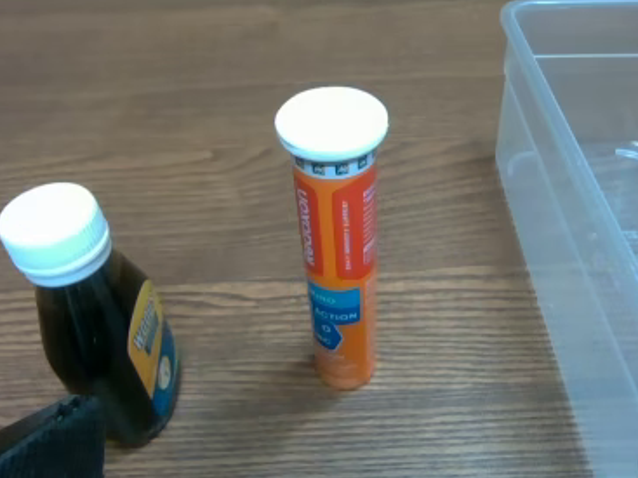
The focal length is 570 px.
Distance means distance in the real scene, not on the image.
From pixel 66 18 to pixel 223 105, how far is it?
0.244 metres

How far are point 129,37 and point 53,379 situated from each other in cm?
36.3

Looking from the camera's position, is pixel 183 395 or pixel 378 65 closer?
pixel 183 395

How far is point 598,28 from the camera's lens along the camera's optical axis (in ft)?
1.025

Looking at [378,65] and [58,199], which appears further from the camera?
[378,65]

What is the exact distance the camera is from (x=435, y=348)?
0.878 feet

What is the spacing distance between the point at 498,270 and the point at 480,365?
63 millimetres

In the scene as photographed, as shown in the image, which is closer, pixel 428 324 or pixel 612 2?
pixel 428 324

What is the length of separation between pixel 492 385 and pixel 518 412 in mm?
17

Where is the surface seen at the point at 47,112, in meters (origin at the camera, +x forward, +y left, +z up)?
(0.445, 0.204, 0.096)

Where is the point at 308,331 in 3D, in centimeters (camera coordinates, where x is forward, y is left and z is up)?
(28.0, 0.4, -4.5)

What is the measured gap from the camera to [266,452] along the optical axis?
0.239 m

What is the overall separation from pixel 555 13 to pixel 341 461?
0.263 metres

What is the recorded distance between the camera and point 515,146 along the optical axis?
0.308 meters

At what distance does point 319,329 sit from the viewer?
0.747 ft

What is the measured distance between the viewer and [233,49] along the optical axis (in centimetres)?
50.2

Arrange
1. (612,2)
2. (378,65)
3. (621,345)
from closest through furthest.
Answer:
(621,345) → (612,2) → (378,65)

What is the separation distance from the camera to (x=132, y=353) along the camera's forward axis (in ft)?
0.702

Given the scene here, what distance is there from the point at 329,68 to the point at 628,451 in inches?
14.57

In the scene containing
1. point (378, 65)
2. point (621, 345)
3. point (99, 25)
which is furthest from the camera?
point (99, 25)

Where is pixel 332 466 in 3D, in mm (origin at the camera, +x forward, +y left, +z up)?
(232, -6, -93)

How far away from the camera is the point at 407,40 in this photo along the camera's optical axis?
0.500m

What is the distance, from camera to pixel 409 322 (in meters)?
0.280
